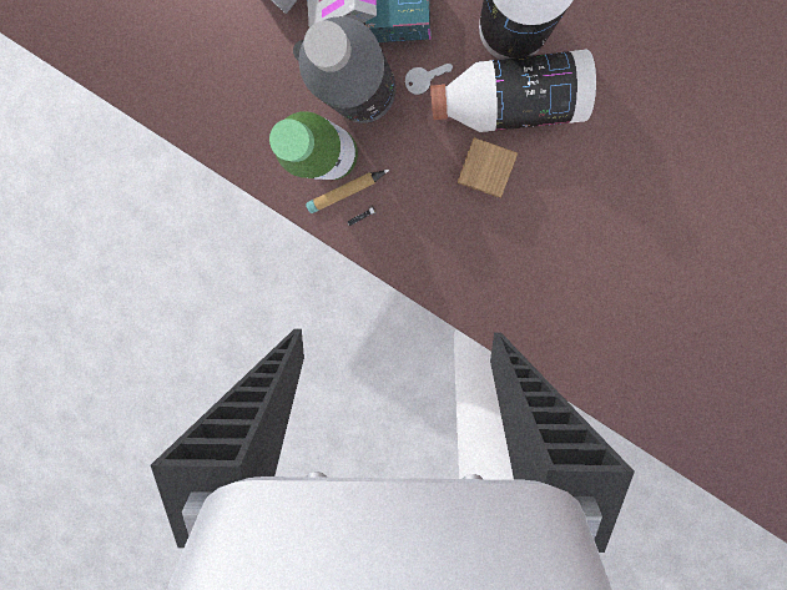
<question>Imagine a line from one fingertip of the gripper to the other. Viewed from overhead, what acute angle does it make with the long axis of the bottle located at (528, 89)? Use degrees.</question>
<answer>7 degrees</answer>
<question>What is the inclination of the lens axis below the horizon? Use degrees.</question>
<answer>75 degrees</answer>
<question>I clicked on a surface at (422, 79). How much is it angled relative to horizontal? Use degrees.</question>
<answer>1 degree</answer>
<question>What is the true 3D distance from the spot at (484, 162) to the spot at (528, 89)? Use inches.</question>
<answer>3 in</answer>
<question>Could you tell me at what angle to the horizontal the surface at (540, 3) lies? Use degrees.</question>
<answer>59 degrees</answer>
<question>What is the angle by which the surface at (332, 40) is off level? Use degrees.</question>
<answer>0 degrees</answer>
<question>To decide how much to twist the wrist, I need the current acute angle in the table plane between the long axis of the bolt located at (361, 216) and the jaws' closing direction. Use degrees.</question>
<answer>30 degrees</answer>
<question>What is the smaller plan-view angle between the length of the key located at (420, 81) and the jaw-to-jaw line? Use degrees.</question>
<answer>14 degrees</answer>
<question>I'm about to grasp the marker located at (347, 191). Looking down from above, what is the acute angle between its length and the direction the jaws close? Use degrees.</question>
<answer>26 degrees</answer>
